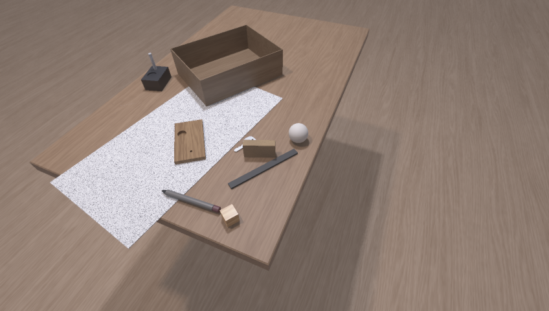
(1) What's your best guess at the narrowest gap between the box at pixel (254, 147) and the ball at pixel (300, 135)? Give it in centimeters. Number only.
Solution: 3.7
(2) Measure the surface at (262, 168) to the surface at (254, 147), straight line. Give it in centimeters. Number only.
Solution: 4.3
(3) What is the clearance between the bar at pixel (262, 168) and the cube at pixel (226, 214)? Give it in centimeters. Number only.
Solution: 4.4
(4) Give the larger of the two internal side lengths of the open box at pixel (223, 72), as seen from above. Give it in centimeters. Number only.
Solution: 21.8
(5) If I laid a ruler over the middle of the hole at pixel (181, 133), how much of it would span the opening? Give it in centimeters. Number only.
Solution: 1.9
